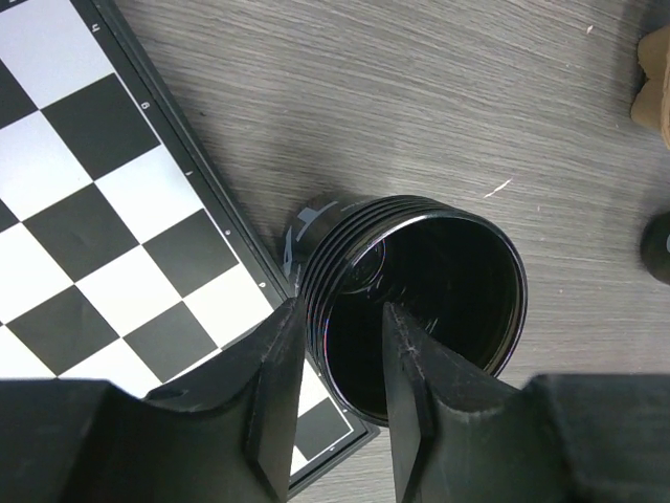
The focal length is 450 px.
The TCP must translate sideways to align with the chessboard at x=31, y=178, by 13.7 cm left.
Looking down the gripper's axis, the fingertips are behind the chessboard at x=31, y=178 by 6.9 cm.
